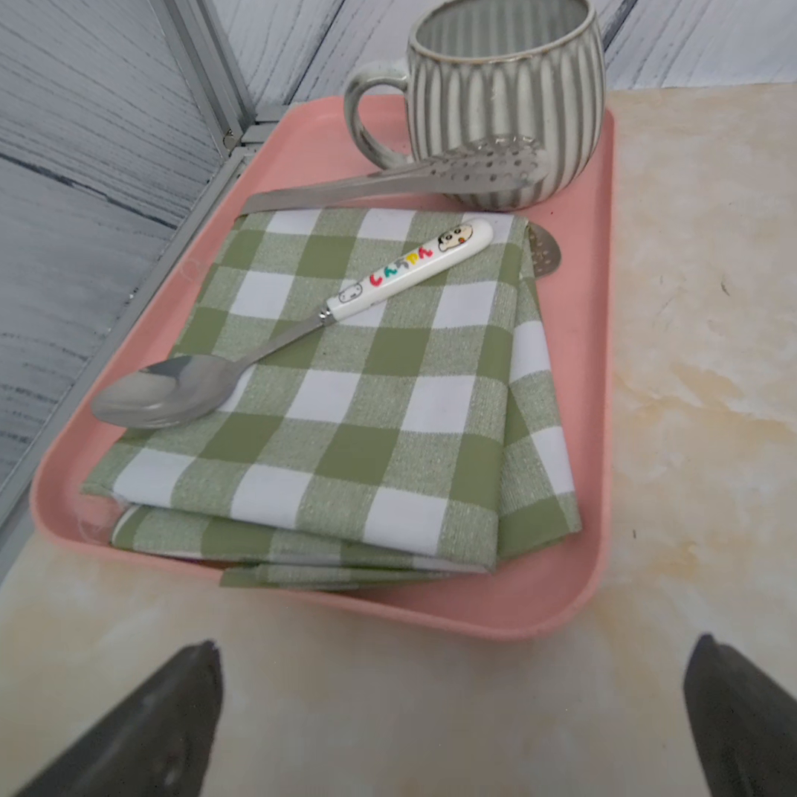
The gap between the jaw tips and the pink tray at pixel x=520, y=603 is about 0.07 metres.
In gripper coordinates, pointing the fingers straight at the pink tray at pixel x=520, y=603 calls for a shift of 0.03 metres to the right and 0.04 metres down.
